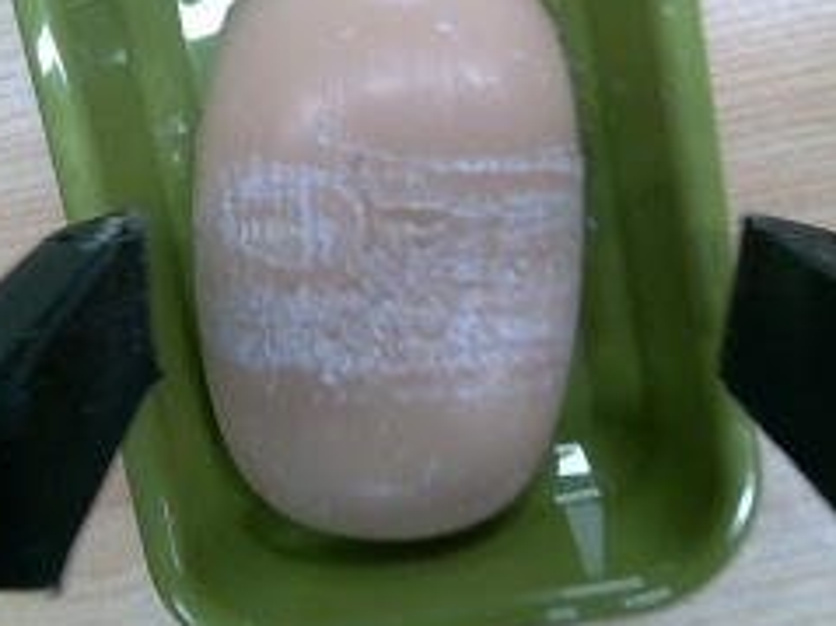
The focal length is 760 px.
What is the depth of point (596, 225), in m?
0.130
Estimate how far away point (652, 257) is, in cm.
11.9
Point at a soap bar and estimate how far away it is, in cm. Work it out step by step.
Pixel: (390, 155)
Opposite edges: (197, 239), (578, 239)
Size in the image = 578 - 197 = 381 px
Real size ~ 5.4 cm
Depth = focal length * real size / size in the image = 760 * 5.4 / 381 = 10.8 cm
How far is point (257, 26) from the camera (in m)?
0.107
